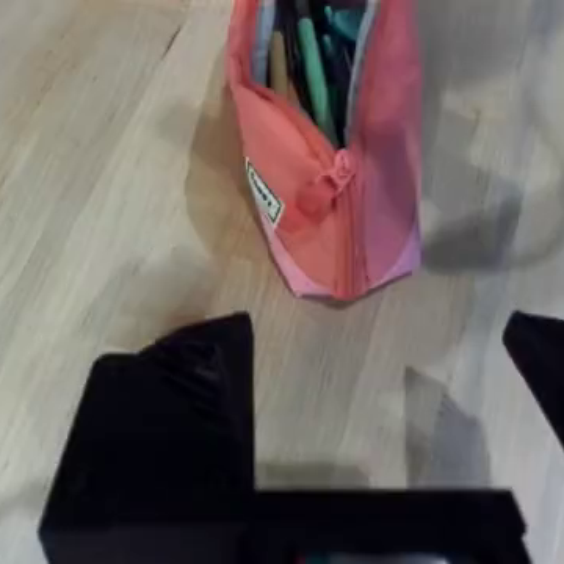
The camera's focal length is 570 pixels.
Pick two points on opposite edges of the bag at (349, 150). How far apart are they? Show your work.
Real size ~ 9.2 cm
Endpoints: (245, 150), (420, 150)
Size in the image = 420 - 245 = 175 px
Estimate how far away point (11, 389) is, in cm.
29.7
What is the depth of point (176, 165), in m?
0.351
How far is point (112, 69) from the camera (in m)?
0.374
